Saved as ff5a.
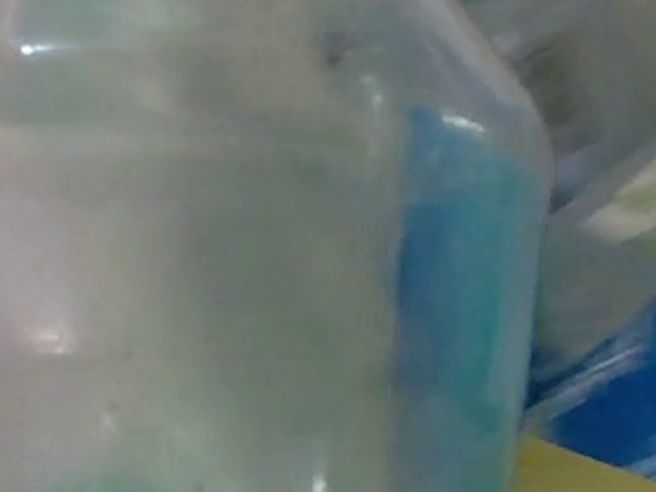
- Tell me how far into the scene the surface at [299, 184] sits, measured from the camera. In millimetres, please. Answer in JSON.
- {"estimate_mm": 63}
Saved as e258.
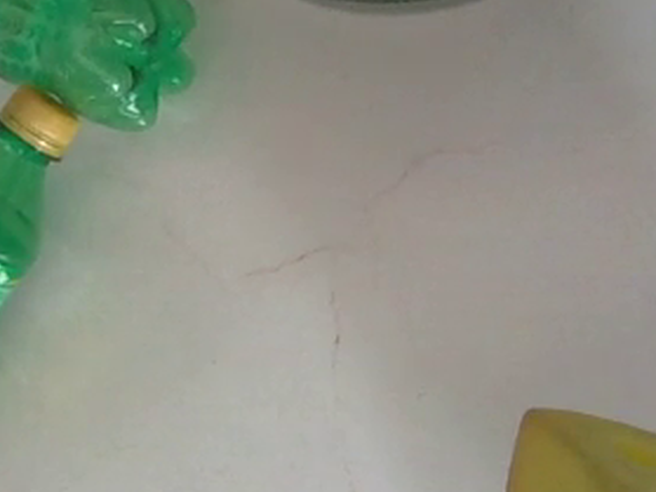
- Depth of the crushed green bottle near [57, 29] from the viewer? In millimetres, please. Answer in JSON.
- {"estimate_mm": 343}
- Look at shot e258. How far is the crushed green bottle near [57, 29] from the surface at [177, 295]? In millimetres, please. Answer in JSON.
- {"estimate_mm": 120}
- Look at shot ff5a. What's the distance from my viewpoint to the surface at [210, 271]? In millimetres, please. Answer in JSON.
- {"estimate_mm": 62}
